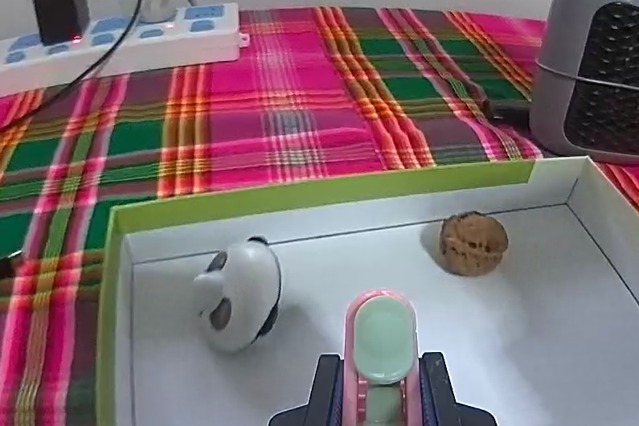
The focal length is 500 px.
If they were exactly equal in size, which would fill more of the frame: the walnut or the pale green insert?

the pale green insert

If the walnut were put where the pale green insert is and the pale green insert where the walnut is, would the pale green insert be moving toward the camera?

no

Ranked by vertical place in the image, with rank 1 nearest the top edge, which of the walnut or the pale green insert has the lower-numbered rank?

the walnut

